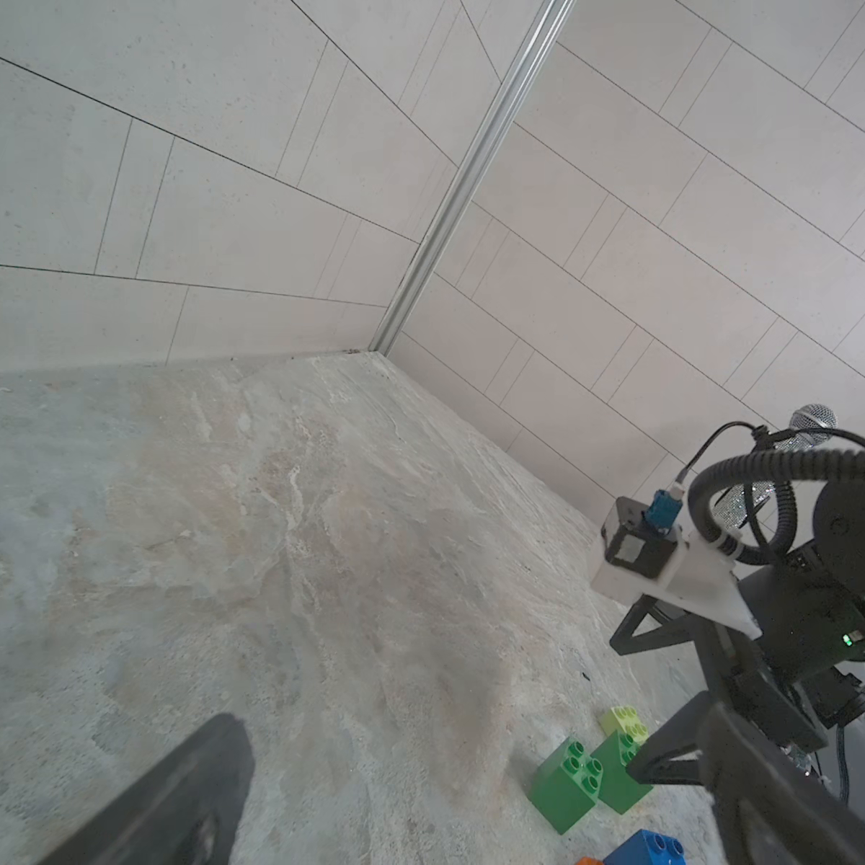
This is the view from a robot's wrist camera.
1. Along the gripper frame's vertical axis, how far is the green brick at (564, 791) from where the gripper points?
Down: 252 mm.
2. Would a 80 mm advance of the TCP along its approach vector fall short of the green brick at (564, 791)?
yes
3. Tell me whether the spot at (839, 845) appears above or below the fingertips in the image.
Below.
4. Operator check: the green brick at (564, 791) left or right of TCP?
Right.
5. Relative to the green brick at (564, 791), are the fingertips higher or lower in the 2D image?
Higher.
